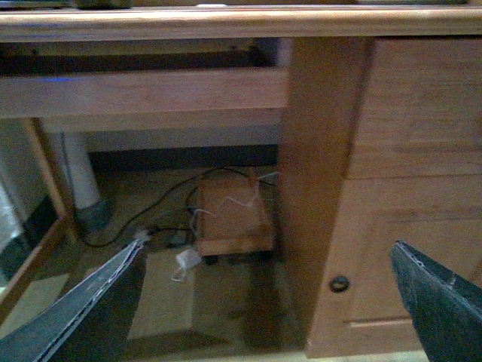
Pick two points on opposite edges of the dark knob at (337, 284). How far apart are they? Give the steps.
Real span ≈ 3.8 cm
Edge pixels: (330, 284), (349, 284)
Span in pixels = 349 - 330 = 19 px
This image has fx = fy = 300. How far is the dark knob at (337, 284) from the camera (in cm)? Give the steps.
Distance = focal length × real span / span in pixels = 300 × 3.8 / 19 = 60.0 cm
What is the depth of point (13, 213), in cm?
88.3
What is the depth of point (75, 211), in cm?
104.9
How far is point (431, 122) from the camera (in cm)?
38.8
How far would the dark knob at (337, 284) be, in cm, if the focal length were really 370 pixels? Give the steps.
Distance = focal length × real span / span in pixels = 370 × 3.8 / 19 = 74.0 cm
